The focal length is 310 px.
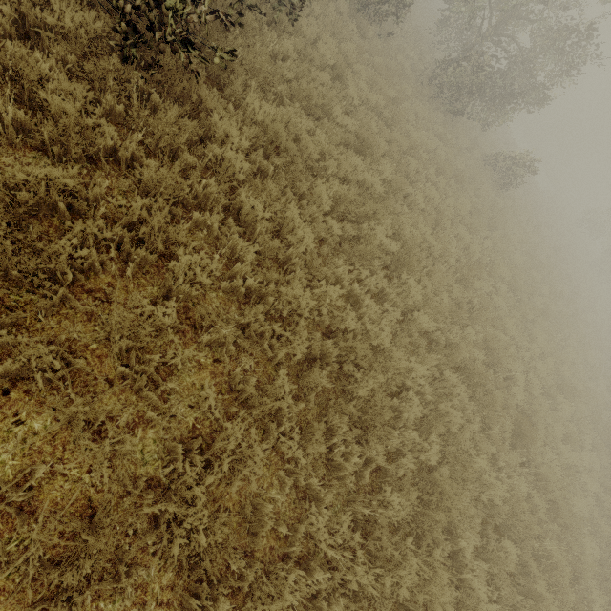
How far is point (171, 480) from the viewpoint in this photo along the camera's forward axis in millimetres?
3049

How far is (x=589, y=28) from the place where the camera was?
1335 cm

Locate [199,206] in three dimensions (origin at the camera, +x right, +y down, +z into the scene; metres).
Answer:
(-1.59, -1.47, 4.55)

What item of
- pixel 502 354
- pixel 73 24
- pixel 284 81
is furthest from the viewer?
pixel 502 354

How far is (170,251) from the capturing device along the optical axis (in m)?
4.00

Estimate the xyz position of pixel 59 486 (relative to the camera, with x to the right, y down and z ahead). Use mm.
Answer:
(-2076, 1528, 2580)

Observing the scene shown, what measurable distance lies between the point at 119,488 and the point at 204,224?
3.24m

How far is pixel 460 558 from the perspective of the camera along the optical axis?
16.0 ft

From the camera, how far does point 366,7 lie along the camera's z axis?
42.8 feet

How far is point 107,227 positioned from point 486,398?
804 cm

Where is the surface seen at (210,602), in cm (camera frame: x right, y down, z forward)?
(-80, 252, 258)

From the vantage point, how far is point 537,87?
1612 cm

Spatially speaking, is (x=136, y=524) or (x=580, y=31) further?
(x=580, y=31)

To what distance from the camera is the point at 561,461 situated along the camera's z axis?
27.9 feet

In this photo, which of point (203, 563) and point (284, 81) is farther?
point (284, 81)

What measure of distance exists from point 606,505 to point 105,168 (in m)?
14.7

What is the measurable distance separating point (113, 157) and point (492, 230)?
15.6 m

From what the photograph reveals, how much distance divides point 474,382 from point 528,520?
2902mm

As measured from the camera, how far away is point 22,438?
255cm

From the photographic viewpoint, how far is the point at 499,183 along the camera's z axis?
58.0 ft

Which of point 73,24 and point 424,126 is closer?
point 73,24

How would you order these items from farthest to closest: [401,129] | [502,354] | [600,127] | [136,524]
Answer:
[600,127]
[401,129]
[502,354]
[136,524]
